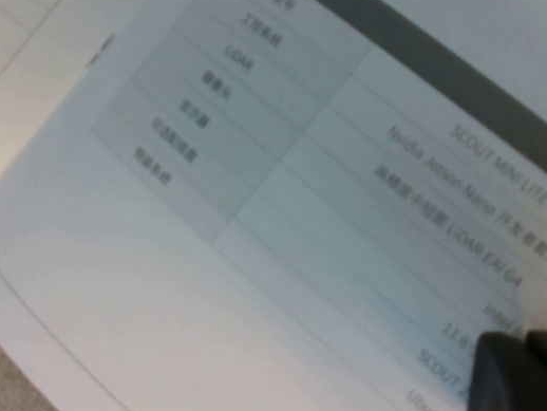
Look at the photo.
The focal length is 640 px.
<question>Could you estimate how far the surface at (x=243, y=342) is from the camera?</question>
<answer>13.4 cm from the camera.</answer>
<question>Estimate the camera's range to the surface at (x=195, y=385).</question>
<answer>I'd estimate 13.6 cm.</answer>
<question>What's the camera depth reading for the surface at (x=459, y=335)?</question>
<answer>I'd say 12.4 cm.</answer>
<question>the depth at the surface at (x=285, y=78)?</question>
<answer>13.8 cm.</answer>
